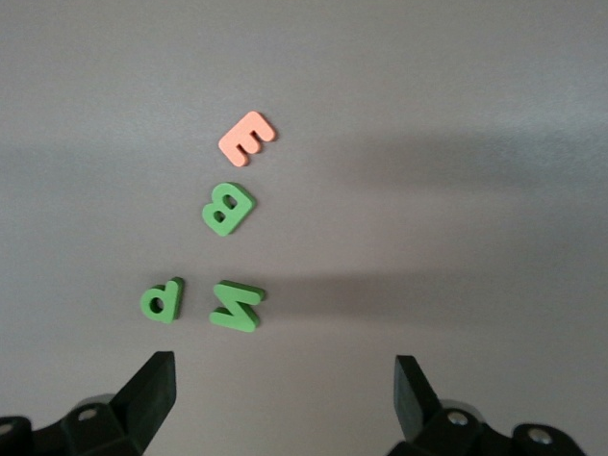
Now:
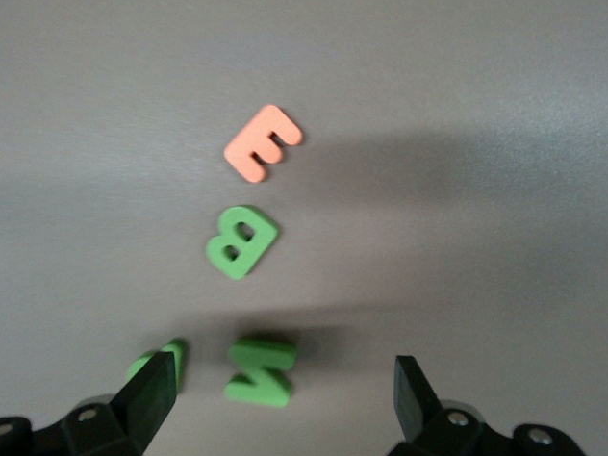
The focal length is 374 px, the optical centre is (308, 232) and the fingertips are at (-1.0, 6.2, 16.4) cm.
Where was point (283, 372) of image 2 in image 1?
[253, 307]
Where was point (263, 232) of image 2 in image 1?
[242, 203]
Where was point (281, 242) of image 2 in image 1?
[256, 212]
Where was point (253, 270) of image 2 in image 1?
[235, 231]
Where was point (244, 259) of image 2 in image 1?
[228, 222]
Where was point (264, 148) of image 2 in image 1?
[246, 142]
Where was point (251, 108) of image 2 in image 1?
[240, 111]
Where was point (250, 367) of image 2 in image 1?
[228, 302]
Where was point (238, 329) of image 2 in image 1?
[223, 272]
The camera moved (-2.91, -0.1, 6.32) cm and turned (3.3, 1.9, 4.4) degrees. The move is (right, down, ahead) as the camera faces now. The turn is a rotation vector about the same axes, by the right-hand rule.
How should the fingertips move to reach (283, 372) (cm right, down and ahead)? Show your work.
In image 1: (253, 307)
Lens distortion: small
Corrected for the turn = (253, 307) rotated by (-3.3, -1.9, -4.4) degrees = (246, 335)
Shift in x = 246 - 283 = -37 px
Pixels from centre = 246 - 308 = -62 px
Depth = (focal length · move right - pixels from centre · move ahead) / shift = (374 · (-2.91) - (-62) · 6.32) / (-37) = (-1088.34 - (-391.84)) / (-37) = -696.5 / (-37) = 18.8 cm
Right of the camera = (x - centre x) · depth / focal length = (283 - 308) · 18.8 / 374 = -1.3 cm
Down from the camera = (y - centre y) · depth / focal length = (372 - 232) · 18.8 / 374 = 7.0 cm
From the fingertips = (right, down, depth) - fingertips = (-1.3, 7.0, 18.8) - (-1.0, 6.2, 16.4) = (-0.3, 0.8, 2.4) cm
Is that point where the fingertips would close? no
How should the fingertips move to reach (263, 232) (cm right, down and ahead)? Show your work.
In image 1: (242, 203)
Lens distortion: small
Corrected for the turn = (242, 203) rotated by (-3.3, -1.9, -4.4) degrees = (228, 230)
Shift in x = 228 - 263 = -35 px
Pixels from centre = 228 - 308 = -80 px
Depth = (focal length · move right - pixels from centre · move ahead) / shift = (374 · (-2.91) - (-80) · 6.32) / (-35) = (-1088.34 - (-505.6)) / (-35) = -582.74 / (-35) = 16.6 cm
Right of the camera = (x - centre x) · depth / focal length = (263 - 308) · 16.6 / 374 = -2.0 cm
Down from the camera = (y - centre y) · depth / focal length = (232 - 232) · 16.6 / 374 = 0.0 cm
From the fingertips = (right, down, depth) - fingertips = (-2.0, 0.0, 16.6) - (-1.0, 6.2, 16.4) = (-1.0, -6.2, 0.2) cm
Is that point where the fingertips would close? no
